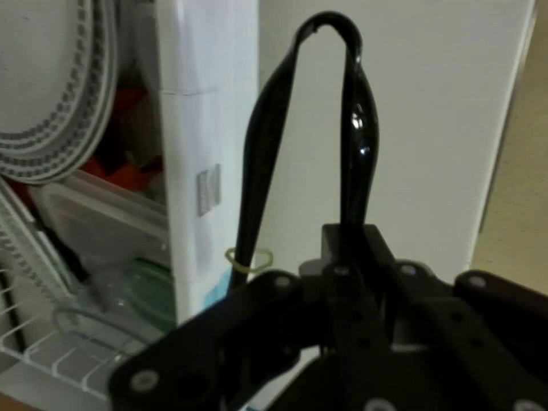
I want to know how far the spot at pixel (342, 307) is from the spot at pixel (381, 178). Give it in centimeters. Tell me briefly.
Between the spot at pixel (342, 307) and the spot at pixel (381, 178), the distance is 25.3 centimeters.
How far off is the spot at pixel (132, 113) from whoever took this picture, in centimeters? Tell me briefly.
From where the picture was taken, the spot at pixel (132, 113) is about 39.7 centimeters away.
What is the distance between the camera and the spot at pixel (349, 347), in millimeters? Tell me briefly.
In camera coordinates, the spot at pixel (349, 347) has a depth of 87 millimeters.
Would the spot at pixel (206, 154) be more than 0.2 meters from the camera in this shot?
yes
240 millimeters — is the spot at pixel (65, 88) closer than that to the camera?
no
